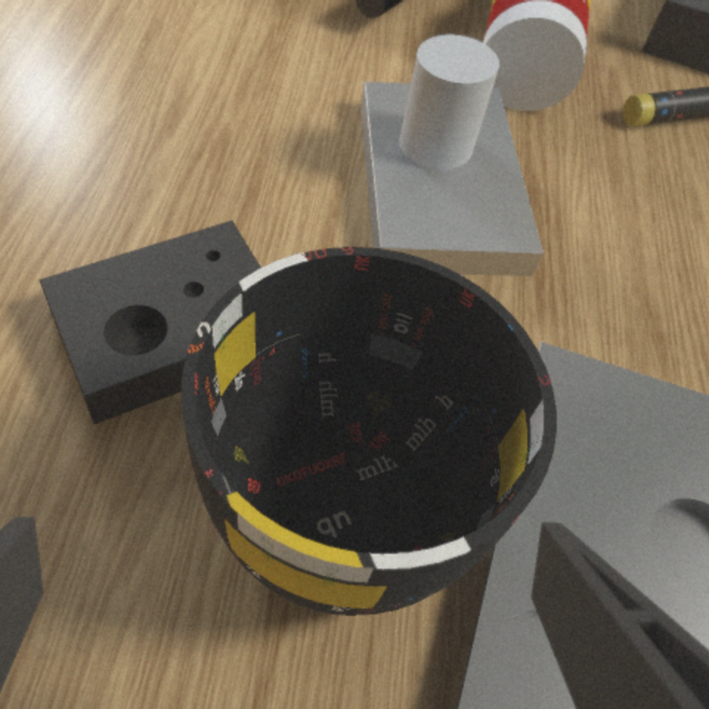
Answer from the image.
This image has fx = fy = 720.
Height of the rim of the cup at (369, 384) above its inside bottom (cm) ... 7.6
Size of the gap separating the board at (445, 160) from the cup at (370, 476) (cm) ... 7.0
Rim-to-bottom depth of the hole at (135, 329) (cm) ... 1.3
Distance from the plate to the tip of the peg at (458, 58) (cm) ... 4.3
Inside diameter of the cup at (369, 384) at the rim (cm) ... 8.2
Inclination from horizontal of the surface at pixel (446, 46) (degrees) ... 0
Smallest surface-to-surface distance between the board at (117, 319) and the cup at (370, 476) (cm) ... 2.7
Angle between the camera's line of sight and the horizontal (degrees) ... 54
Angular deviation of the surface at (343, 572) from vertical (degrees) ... 0
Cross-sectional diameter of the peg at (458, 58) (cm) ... 3.3
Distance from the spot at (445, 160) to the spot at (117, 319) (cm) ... 15.4
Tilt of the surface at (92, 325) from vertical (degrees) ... 90
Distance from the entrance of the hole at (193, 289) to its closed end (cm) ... 0.5
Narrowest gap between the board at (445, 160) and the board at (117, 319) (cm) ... 4.9
